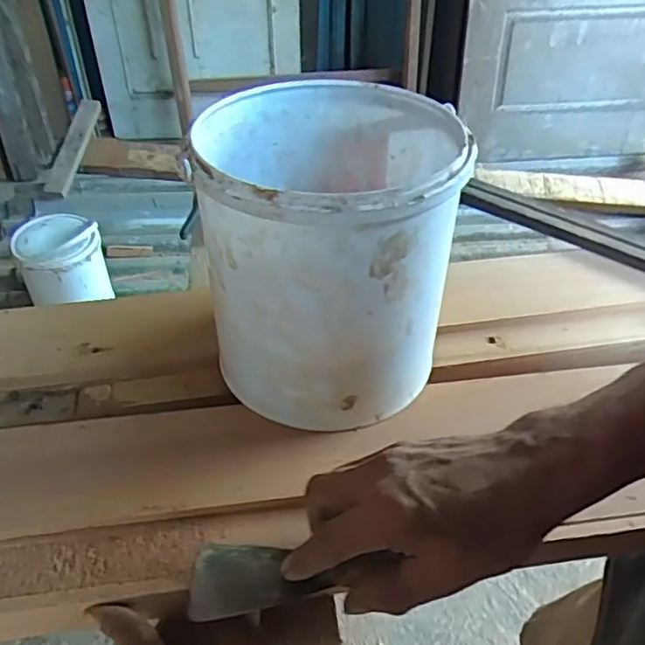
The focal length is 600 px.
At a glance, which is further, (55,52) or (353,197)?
(55,52)

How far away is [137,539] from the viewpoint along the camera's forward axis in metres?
0.38

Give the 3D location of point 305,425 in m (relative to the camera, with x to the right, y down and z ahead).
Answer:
(-0.012, 0.074, 0.433)

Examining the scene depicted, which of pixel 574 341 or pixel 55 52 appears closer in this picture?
pixel 574 341

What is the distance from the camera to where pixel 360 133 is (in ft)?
1.55

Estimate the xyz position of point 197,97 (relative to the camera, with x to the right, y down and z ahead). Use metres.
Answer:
(-0.533, -0.963, 2.575)

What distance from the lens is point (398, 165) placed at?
1.530 ft

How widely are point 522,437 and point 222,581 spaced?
0.643 feet

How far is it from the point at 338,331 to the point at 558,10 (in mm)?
2602

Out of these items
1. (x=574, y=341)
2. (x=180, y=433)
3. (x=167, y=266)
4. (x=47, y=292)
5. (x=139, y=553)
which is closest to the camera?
(x=139, y=553)

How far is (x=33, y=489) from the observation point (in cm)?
40.3

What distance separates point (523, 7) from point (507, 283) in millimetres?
2312

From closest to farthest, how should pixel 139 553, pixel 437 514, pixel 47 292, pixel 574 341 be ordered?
1. pixel 437 514
2. pixel 139 553
3. pixel 574 341
4. pixel 47 292

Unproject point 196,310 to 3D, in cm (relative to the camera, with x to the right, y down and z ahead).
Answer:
(-10.7, -1.0, 51.1)

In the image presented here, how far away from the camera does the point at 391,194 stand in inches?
12.60

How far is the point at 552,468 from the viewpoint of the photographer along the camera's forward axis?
0.31 m

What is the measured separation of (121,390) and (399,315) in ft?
0.78

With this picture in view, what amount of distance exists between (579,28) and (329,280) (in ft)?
8.81

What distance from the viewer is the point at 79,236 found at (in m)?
1.30

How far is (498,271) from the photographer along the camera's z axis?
1.930ft

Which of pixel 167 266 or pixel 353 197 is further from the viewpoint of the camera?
pixel 167 266

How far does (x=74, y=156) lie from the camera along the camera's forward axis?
5.506ft

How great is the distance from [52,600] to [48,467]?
0.09 metres
